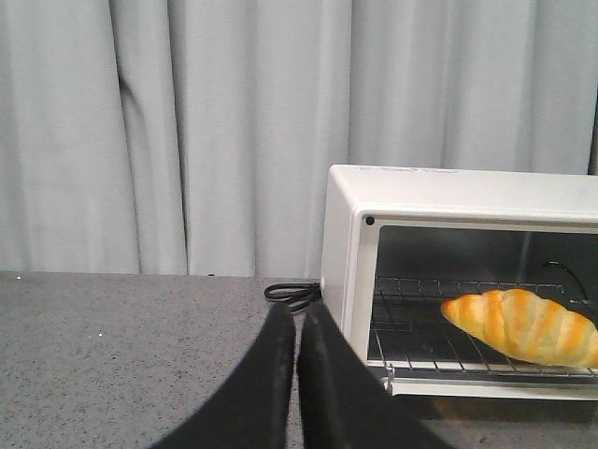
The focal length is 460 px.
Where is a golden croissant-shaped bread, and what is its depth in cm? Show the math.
Location: (528, 327)
Opposite edges: (514, 358), (530, 291)
Apparent span = √((530 - 514)² + (358 - 291)²) = 69 px
Real span ≈ 6.2 cm
Distance from the camera = focal length · real span / apparent span = 460 · 6.2 / 69 = 41.3 cm
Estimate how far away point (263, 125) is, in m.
0.69
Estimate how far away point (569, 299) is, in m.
0.53
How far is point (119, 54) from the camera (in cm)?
64.6
